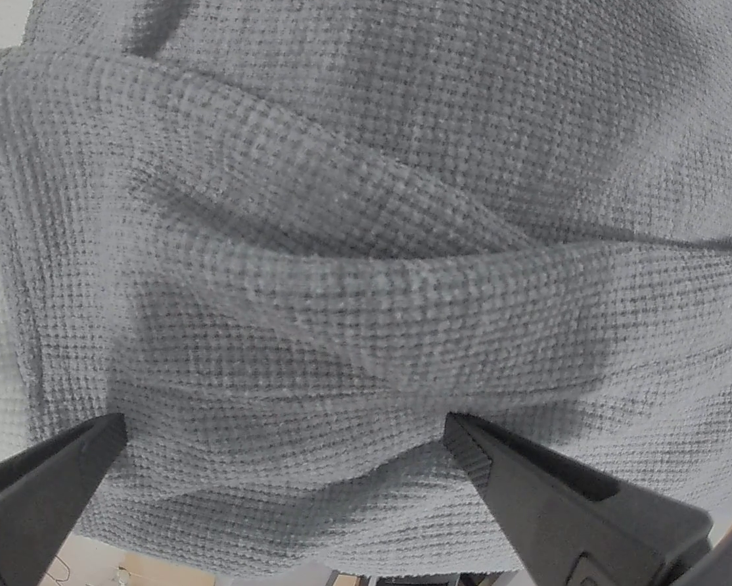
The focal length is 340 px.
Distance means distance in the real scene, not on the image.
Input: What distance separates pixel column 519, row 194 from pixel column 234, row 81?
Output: 7.7 centimetres
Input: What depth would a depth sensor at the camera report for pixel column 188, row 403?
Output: 8.9 centimetres
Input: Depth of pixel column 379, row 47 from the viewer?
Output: 6.8 centimetres
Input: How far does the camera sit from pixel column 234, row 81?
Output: 6.9 centimetres
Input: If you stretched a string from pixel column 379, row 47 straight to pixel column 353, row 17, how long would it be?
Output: 1.0 centimetres
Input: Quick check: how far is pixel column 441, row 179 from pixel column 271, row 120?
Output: 4.2 centimetres
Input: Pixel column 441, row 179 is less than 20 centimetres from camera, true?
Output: Yep
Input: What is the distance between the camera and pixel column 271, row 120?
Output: 6.5 centimetres
